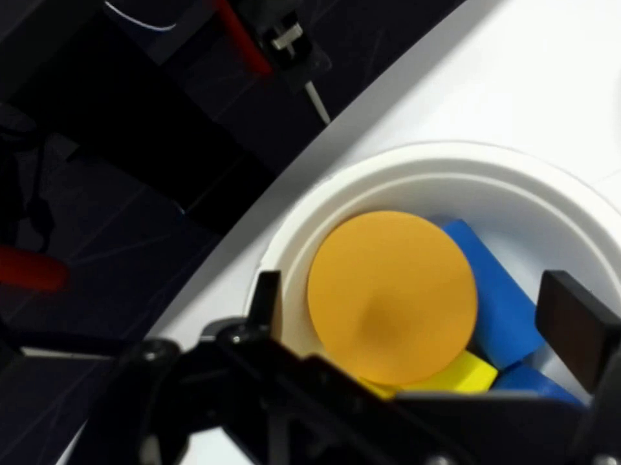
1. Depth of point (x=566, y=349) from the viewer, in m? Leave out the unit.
0.139
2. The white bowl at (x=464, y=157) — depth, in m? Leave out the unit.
0.194
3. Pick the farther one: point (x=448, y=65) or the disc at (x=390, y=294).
point (x=448, y=65)
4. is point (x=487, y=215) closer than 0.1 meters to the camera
nope
